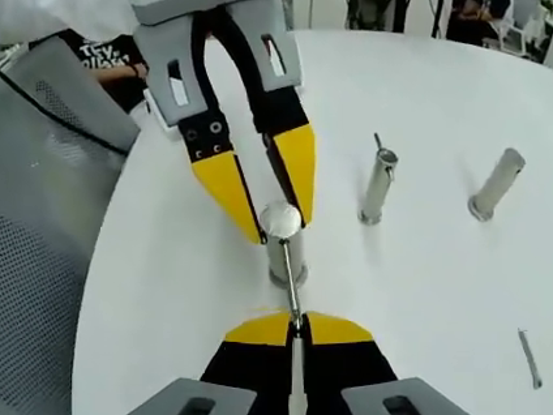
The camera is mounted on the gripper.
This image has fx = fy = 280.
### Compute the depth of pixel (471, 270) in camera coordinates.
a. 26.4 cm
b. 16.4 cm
b.

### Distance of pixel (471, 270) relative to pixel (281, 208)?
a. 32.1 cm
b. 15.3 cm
b.

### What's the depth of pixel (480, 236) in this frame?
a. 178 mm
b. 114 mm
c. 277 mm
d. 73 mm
a.

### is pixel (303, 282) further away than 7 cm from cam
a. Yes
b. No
a.

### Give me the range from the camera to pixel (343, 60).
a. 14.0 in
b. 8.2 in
a.

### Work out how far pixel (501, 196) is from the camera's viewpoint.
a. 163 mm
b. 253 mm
a.

